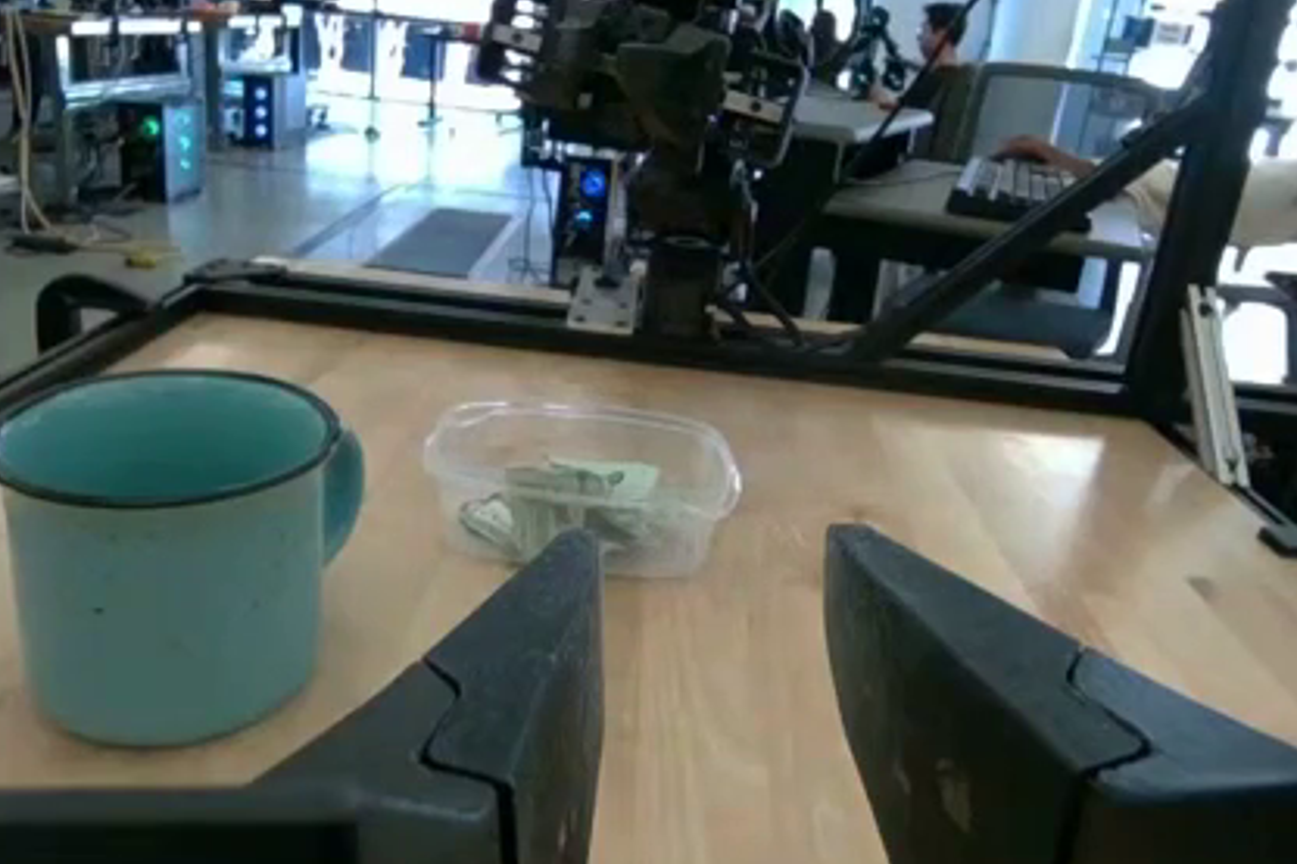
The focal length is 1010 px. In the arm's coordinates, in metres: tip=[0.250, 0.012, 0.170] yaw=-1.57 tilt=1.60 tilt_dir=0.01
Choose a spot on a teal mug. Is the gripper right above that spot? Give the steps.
Teal mug: at (163, 541)
Going straight down, the gripper lands: below the picture
Gap right in the picture ~ -0.135 m
Gap up in the picture ~ 0.168 m
Picture right, in the arm's axes = (cos(yaw), sin(yaw)) = (cos(-1.57), sin(-1.57)) = (0.001, -1.000)
Picture up, in the arm's axes = (-sin(yaw), cos(yaw)) = (1.000, 0.001)
Move = gap right * picture right + gap up * picture up = -0.135 * (0.001, -1.000) + 0.168 * (1.000, 0.001) = (0.168, 0.135) m
Target = tip + move = (0.250, 0.012) + (0.168, 0.135) = (0.418, 0.147) m
Length of the move = sqrt(0.168**2 + 0.135**2) = 0.216 m
Lined up (within 0.02 m)? 0.216 >= 0.02, so no
